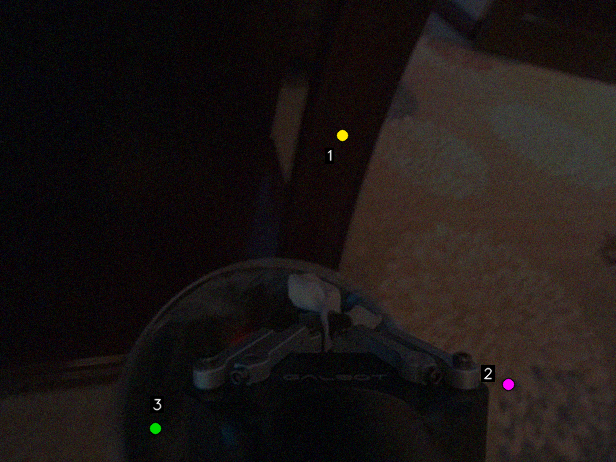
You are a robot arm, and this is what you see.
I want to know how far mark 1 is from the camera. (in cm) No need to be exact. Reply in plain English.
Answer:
Mark 1 has a depth from the camera of 34 centimetres.
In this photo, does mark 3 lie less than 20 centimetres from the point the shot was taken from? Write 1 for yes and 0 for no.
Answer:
0
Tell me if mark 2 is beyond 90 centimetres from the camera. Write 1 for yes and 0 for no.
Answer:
0
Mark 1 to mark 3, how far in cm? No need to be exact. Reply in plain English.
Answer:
The estimated distance from mark 3 to mark 1 is 28 centimetres.
